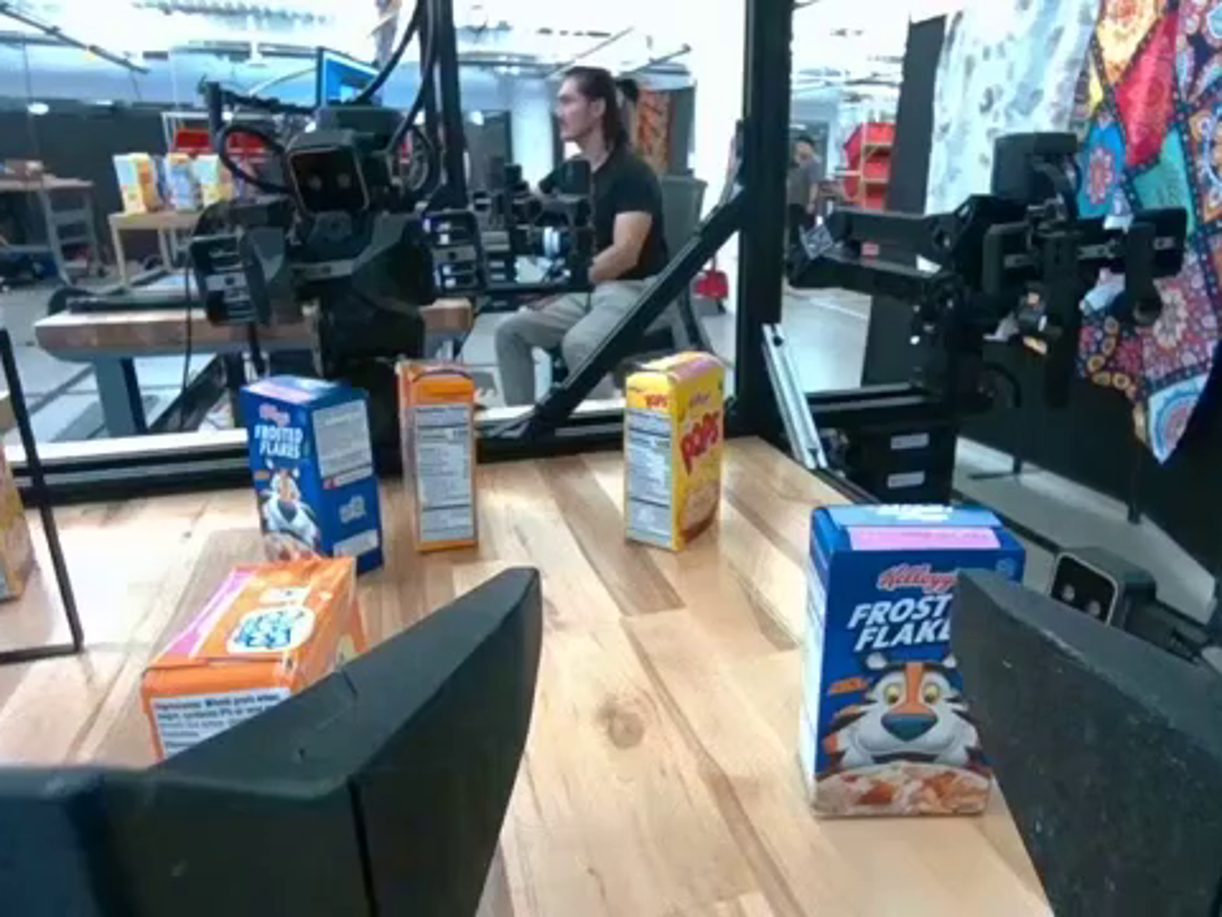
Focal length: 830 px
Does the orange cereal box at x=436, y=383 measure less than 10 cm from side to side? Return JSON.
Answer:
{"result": true}
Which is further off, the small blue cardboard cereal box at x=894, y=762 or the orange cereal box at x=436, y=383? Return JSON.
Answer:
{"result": "orange cereal box"}
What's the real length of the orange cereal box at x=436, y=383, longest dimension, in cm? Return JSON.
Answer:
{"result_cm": 12.9}
